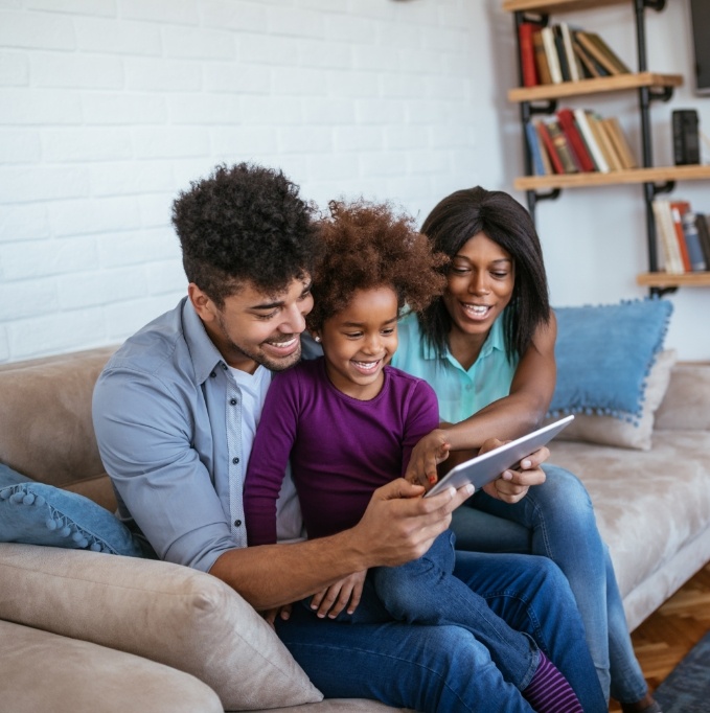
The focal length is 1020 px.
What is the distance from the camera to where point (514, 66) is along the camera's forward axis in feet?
13.3

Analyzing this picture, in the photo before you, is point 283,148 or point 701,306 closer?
point 283,148

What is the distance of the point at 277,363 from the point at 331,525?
1.00ft

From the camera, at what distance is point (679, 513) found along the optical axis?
2363 millimetres

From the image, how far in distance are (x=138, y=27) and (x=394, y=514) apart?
173 cm

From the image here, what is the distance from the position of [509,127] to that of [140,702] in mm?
3258

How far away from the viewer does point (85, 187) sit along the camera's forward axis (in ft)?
8.11

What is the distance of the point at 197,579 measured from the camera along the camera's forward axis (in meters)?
1.31

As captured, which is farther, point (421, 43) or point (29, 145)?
point (421, 43)

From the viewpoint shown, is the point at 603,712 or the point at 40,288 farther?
the point at 40,288

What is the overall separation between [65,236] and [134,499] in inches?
43.7

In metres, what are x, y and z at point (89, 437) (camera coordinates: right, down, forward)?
(-0.50, 0.15, 1.94)

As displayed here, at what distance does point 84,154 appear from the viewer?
8.09 feet

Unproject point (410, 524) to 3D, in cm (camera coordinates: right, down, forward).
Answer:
(7, 22, 135)

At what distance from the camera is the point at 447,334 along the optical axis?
6.93ft

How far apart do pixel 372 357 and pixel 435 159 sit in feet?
6.93

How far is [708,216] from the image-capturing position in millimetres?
3580

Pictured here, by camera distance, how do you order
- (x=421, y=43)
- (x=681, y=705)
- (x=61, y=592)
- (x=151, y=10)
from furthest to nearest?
(x=421, y=43) > (x=151, y=10) > (x=681, y=705) > (x=61, y=592)

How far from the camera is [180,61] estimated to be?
2.72 metres

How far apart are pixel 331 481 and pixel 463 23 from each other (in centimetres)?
257

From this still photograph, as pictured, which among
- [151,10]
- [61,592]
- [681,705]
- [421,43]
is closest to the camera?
[61,592]

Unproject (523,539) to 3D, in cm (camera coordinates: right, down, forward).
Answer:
(31, 34, 190)

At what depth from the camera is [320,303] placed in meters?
1.65
